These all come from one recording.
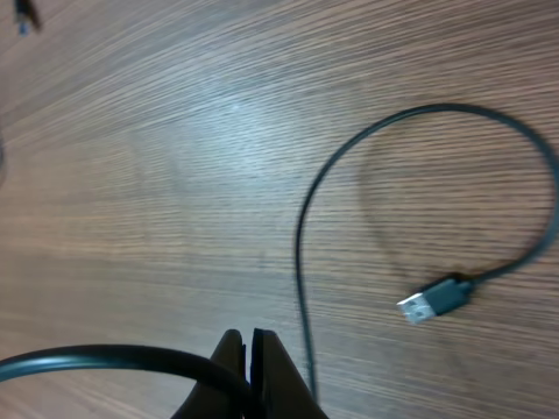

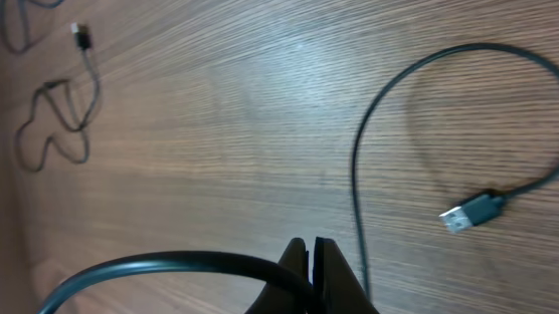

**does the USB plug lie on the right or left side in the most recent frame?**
right

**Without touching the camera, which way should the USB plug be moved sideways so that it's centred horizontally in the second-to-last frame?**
left

